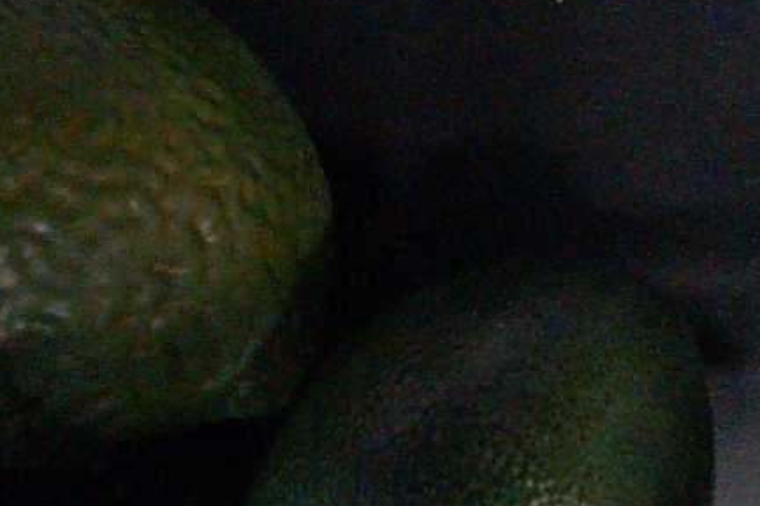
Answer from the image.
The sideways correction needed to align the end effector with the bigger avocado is 1.7 inches left.
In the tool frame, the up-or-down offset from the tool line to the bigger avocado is 1.8 inches up.
